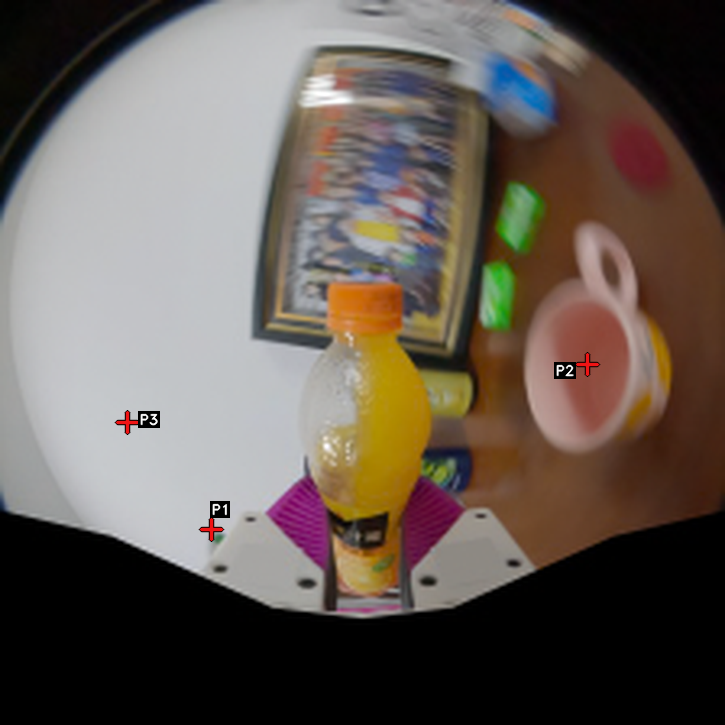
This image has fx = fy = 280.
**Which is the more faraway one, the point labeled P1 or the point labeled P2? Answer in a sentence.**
Between the point labeled P1 and the point labeled P2, the greater distance from the camera belongs to the point labeled P1.

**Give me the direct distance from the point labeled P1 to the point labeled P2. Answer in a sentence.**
The point labeled P1 and the point labeled P2 are 97.2 cm apart.

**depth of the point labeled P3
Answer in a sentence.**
The point labeled P3 appears at a camera distance of 54.6 cm.

